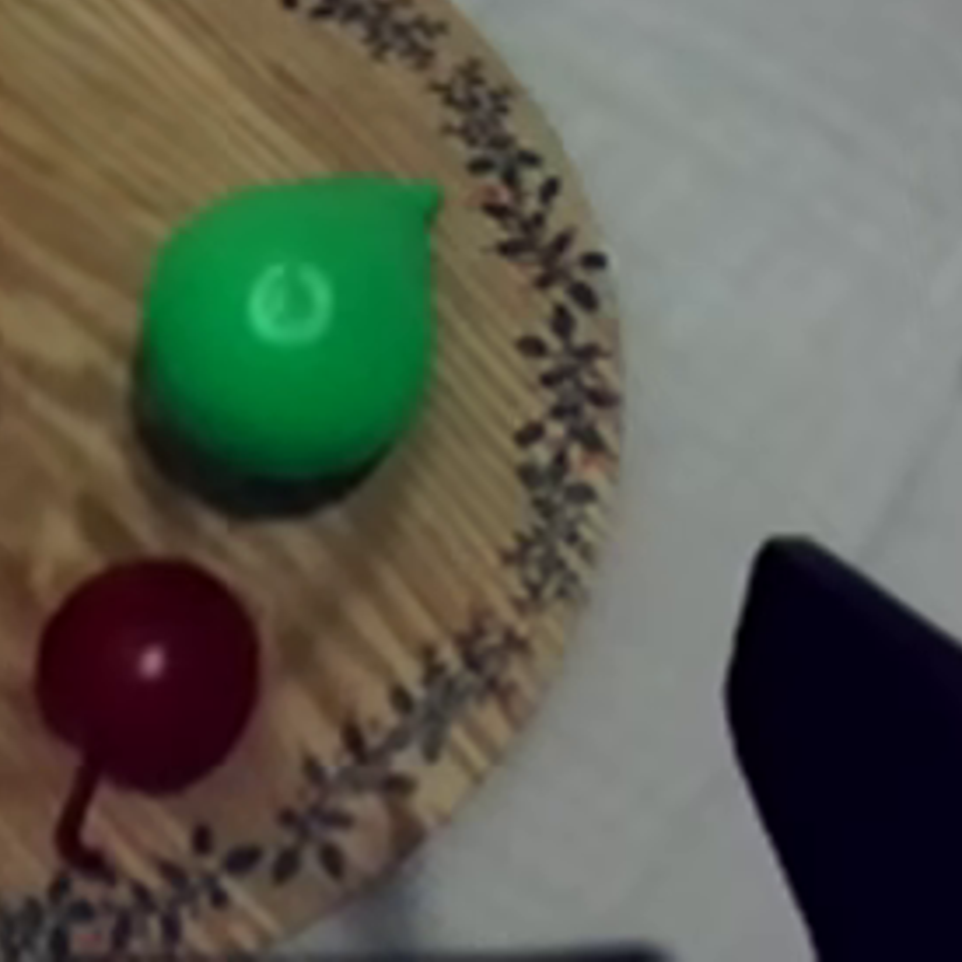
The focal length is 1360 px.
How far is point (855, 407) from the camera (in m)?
0.363
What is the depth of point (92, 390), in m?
0.356
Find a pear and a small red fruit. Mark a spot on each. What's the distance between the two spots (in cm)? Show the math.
Pear: pixel (285, 330), depth ~ 29.8 cm
Small red fruit: pixel (148, 673), depth ~ 28.2 cm
Gap in the image plane ~ 7.9 cm
Depth gap = 29.8 - 28.2 = 1.6 cm
Distance = sqrt(gap in the image plane**2 + depth gap**2) = sqrt(7.9**2 + 1.6**2) = 8.1 cm
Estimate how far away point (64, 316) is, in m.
0.364
